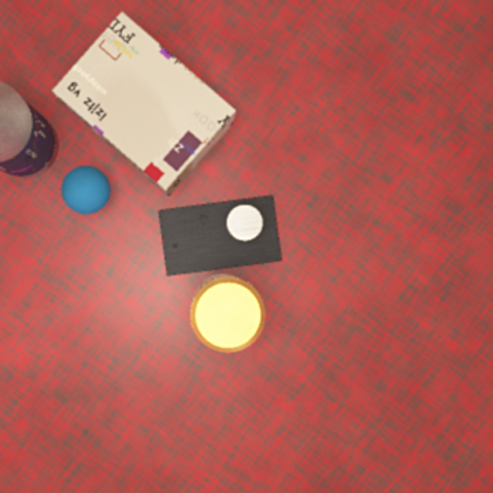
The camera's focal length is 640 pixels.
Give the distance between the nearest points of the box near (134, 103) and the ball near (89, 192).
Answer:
2.3 centimetres.
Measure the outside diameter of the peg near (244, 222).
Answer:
3.0 centimetres.
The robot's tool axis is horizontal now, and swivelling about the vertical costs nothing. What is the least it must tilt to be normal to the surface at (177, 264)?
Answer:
90°.
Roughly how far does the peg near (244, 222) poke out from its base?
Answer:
2.9 centimetres.
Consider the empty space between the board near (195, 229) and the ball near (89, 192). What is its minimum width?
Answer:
4.4 centimetres.
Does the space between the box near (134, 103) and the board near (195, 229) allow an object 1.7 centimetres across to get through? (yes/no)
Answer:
No.
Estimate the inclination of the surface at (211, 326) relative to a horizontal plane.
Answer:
0°.
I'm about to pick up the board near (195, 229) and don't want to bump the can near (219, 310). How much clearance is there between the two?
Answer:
0.4 centimetres.
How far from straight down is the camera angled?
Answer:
4°.
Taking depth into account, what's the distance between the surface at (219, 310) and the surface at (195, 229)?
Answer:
14.0 centimetres.
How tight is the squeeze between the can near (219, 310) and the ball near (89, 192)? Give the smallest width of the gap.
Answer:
10.9 centimetres.
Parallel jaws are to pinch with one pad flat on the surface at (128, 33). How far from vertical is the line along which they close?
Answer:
0°.
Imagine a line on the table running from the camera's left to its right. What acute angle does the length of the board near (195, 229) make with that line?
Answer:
8°.
